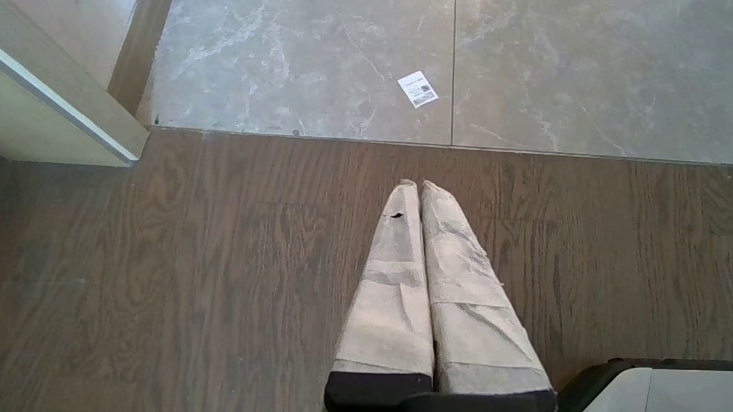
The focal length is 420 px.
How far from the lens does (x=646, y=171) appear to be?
726 millimetres

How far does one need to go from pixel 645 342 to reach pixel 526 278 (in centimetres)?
20.3

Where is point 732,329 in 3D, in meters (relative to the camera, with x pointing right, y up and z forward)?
(0.575, -0.195, 0.628)

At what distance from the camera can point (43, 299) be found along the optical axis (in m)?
0.692

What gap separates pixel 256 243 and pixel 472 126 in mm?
442

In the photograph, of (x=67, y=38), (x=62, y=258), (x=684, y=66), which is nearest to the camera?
(x=67, y=38)

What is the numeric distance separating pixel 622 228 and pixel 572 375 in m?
0.262

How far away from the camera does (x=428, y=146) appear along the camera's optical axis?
2.503 ft

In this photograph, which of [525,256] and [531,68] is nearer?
[525,256]

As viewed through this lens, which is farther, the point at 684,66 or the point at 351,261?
the point at 684,66

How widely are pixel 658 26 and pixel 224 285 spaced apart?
97.8 centimetres

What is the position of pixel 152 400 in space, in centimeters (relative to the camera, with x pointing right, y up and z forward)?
(-32.4, -29.5, 62.7)

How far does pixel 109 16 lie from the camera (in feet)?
2.415

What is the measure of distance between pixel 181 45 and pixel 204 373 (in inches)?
25.27

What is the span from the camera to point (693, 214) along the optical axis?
0.694 metres

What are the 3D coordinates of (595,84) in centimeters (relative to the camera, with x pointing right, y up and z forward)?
(44.3, 23.4, 79.4)

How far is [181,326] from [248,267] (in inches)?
5.35

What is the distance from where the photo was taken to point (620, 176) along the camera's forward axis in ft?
2.377

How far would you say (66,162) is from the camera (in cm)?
77.2

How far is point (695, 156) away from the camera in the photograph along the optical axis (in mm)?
731

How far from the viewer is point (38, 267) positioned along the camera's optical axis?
711 millimetres

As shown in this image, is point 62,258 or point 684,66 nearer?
point 62,258

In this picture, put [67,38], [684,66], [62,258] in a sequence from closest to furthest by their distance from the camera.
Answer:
[67,38] → [62,258] → [684,66]
